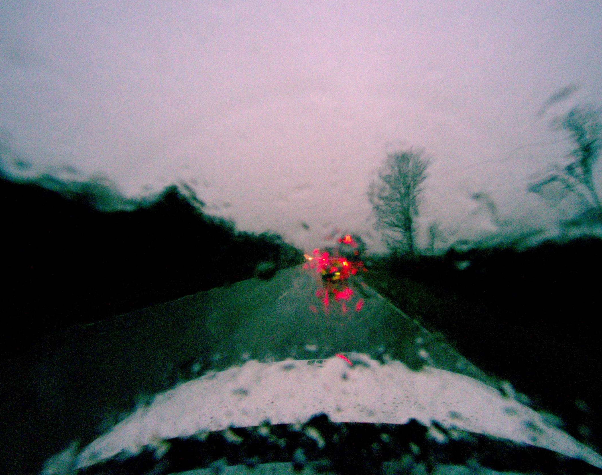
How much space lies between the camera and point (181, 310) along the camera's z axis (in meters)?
8.57

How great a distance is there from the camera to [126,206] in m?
16.1

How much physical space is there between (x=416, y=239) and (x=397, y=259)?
18.5ft

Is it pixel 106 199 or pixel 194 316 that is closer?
pixel 194 316

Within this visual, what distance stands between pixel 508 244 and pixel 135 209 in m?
18.8

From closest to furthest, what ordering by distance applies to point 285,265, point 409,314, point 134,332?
point 134,332, point 409,314, point 285,265

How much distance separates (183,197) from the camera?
24.7 metres

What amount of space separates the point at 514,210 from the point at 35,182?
18410 millimetres

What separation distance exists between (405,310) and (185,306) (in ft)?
22.7

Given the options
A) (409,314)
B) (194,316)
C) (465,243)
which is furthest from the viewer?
(465,243)

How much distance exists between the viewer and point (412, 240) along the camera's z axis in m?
32.8

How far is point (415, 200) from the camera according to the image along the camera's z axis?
32.5 metres

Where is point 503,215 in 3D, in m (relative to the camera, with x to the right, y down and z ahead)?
(8.29, -0.89, 10.68)

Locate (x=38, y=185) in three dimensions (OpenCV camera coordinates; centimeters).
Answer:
(-958, -185, 1126)

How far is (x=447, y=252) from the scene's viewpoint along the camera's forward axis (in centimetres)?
1543

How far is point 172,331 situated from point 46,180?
9.64m

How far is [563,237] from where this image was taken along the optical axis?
15.9 meters

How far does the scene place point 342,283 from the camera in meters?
16.3

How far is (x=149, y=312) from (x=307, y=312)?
15.8 feet

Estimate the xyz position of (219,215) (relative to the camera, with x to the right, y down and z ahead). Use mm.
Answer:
(-9269, -2411, 33139)

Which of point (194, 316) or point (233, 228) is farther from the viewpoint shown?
point (233, 228)

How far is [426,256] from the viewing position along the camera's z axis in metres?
21.1

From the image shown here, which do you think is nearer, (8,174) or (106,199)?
(8,174)
